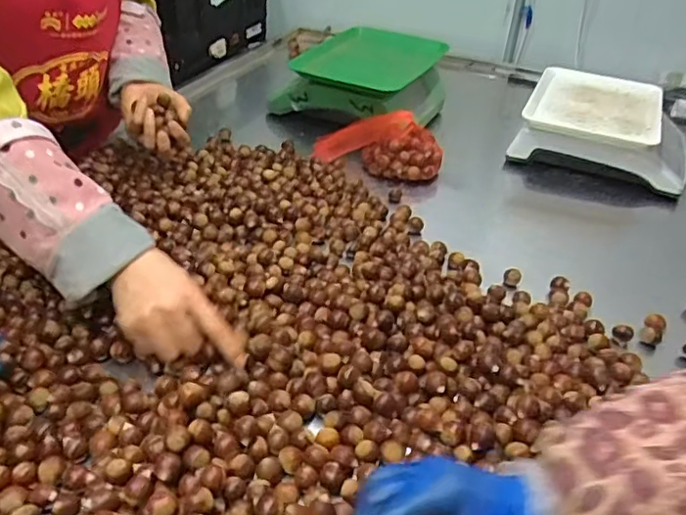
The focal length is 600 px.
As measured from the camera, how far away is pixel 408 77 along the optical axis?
124.0 cm

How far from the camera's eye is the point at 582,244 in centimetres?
103.8

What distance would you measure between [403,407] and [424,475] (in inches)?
7.43

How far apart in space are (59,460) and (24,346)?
15.1cm

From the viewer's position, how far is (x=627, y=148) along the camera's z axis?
94.5 cm

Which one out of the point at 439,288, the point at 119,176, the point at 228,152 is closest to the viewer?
the point at 439,288

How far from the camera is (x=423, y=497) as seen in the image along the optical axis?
1.228 ft

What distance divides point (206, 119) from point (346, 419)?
1.166 metres

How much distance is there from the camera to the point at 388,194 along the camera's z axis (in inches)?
36.34

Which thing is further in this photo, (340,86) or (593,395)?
(340,86)

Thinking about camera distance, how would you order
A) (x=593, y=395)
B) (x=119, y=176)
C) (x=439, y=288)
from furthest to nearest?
(x=119, y=176) → (x=439, y=288) → (x=593, y=395)

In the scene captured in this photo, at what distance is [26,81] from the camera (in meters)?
0.766

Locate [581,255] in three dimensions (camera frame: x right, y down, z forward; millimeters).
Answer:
(414, -4, 1055)

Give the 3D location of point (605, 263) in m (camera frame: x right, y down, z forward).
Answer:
(0.460, 0.011, 1.068)

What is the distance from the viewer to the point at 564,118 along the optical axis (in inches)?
38.77

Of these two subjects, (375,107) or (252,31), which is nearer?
(375,107)

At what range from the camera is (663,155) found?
92.9cm

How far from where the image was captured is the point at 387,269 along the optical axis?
0.753 m

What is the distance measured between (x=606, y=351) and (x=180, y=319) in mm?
453

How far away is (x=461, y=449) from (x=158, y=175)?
59.1 cm

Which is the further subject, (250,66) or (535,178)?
(250,66)

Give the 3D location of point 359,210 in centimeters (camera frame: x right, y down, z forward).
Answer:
(2.4, -6.6, 86.1)

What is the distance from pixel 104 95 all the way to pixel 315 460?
0.631m
